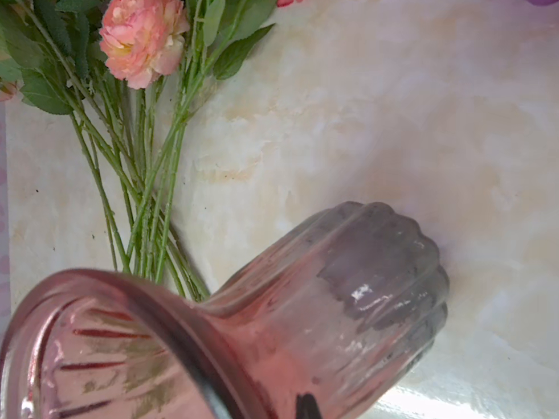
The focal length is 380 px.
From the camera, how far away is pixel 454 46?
0.238 m

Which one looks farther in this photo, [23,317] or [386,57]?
[386,57]

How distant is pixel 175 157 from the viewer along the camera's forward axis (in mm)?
344

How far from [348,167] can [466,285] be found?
0.346 feet

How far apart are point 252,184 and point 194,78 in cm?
9.4

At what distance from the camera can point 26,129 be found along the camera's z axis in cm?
53.9

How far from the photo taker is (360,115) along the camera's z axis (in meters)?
0.273

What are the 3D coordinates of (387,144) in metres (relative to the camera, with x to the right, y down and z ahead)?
(0.074, -0.042, 0.263)

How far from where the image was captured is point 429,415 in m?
0.260

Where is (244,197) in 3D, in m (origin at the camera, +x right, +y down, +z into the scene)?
(-0.031, -0.010, 0.333)

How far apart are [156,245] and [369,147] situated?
0.219m

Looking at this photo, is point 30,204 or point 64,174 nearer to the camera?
point 64,174

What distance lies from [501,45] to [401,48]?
0.191ft

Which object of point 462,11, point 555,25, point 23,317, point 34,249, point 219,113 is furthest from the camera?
point 34,249

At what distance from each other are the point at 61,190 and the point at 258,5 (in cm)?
36.5

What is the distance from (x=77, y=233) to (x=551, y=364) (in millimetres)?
489

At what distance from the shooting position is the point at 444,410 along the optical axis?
0.835ft

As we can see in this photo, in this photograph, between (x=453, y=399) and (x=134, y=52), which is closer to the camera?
(x=453, y=399)

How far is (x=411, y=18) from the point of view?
25.0 centimetres

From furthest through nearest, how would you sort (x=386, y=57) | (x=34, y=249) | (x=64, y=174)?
(x=34, y=249)
(x=64, y=174)
(x=386, y=57)

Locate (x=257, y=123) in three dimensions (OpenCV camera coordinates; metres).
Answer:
(-0.019, -0.068, 0.321)

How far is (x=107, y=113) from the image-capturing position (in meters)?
0.393

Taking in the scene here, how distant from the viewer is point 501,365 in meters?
0.235
